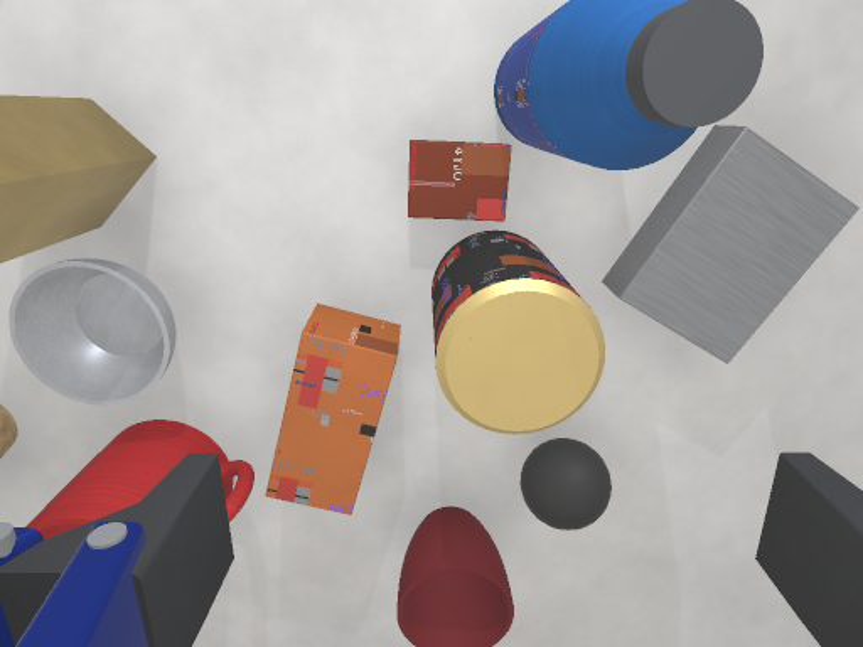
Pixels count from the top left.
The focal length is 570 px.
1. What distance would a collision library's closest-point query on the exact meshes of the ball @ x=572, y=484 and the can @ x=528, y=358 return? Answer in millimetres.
65
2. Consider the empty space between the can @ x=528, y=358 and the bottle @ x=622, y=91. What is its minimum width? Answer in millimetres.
48
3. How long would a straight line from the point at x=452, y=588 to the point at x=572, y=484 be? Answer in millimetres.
128
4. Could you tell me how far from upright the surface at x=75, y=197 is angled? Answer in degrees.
0
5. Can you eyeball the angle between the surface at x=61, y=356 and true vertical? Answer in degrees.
22
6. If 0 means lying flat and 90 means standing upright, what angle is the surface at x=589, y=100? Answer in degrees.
63
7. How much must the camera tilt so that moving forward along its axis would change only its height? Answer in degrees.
21
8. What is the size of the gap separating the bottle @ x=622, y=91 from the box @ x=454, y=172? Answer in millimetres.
5
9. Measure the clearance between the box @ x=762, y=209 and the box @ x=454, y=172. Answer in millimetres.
74
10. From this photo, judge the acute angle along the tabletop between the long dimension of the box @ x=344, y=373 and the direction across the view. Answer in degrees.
74
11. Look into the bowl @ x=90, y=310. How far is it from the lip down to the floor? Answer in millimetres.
33
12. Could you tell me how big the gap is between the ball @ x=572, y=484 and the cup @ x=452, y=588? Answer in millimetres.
33
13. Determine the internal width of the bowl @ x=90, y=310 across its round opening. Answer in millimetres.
79
